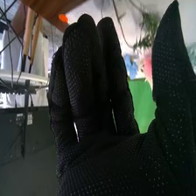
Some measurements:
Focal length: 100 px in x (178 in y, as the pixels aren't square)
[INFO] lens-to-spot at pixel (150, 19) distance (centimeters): 15.3
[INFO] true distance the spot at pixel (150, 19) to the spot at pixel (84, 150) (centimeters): 14.9
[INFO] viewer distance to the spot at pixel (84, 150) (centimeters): 8.1
